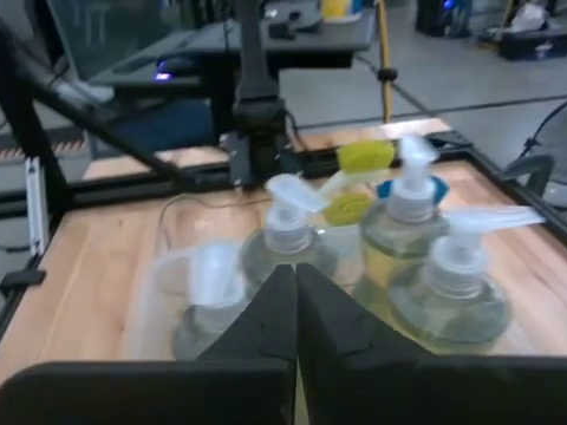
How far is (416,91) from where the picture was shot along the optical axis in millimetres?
3407

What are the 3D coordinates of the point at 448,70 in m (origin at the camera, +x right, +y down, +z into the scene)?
(1.583, -1.375, 3.800)

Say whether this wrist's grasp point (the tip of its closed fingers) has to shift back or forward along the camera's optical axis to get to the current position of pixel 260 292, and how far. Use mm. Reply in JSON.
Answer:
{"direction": "back", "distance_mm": 25}

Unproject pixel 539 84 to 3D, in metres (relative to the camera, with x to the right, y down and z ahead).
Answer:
(2.141, -1.076, 3.346)

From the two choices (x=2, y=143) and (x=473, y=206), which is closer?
(x=473, y=206)

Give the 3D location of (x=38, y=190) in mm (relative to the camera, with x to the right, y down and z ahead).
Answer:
(-389, -35, 578)

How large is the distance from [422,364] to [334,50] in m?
0.943

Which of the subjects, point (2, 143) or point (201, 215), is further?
point (2, 143)

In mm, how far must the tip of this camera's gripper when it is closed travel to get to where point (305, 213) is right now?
111

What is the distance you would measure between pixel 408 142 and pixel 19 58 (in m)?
0.553

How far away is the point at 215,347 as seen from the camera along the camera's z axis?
60 millimetres

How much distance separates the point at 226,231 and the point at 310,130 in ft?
7.965

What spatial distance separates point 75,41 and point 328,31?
3.722ft

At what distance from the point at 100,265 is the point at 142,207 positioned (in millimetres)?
142

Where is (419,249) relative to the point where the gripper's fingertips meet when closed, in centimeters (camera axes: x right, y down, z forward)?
(8.3, 0.4, 13.9)

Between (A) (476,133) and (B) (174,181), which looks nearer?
(B) (174,181)

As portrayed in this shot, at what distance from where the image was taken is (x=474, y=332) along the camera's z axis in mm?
197

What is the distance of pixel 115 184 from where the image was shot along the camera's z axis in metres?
0.683

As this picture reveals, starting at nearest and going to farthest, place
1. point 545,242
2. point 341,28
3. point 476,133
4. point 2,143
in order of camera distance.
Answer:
point 545,242
point 341,28
point 476,133
point 2,143

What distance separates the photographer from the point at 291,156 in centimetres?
70.2

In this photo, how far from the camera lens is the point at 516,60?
152.51 inches

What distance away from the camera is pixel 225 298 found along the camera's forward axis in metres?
0.179

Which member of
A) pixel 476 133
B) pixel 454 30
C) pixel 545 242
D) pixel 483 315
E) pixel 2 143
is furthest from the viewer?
pixel 454 30

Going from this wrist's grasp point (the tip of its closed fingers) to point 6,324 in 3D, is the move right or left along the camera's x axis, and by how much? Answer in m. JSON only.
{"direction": "left", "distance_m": 0.352}

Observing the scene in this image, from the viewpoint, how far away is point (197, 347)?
190 millimetres

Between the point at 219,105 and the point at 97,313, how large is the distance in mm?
722

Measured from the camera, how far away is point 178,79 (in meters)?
1.017
